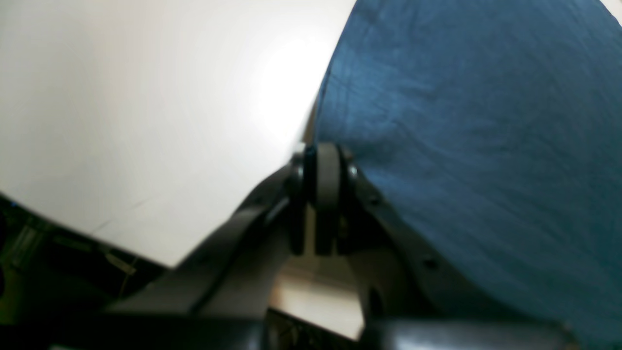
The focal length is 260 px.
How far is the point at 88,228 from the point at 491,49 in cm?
29.9

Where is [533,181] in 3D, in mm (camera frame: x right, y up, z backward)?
(158, -3, -191)

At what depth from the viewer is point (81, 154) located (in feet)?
0.488

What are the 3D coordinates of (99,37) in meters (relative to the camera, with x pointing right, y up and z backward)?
(-0.138, 0.090, -0.166)

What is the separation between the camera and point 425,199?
0.567ft

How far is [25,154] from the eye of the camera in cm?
14.3

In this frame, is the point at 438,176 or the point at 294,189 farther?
the point at 438,176

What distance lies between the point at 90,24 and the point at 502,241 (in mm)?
305

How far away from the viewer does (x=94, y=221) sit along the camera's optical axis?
0.142 m

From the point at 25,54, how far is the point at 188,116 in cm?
10.2

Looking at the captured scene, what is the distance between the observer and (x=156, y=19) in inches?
6.98

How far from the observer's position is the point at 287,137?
0.175 meters

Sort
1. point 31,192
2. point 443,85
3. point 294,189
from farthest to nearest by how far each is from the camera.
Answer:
point 443,85
point 31,192
point 294,189

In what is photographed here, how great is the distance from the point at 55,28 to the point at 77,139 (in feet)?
0.254

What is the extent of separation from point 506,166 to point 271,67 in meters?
0.182

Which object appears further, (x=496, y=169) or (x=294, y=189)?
(x=496, y=169)

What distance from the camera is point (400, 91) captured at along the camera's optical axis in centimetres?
18.6

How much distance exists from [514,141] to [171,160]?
0.238m

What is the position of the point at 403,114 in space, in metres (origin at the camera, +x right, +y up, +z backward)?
(0.060, 0.043, -0.182)

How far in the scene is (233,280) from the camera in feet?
0.200

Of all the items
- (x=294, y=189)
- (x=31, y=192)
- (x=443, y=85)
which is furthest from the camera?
(x=443, y=85)

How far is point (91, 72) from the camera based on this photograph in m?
0.160

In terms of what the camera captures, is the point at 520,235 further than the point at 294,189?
Yes
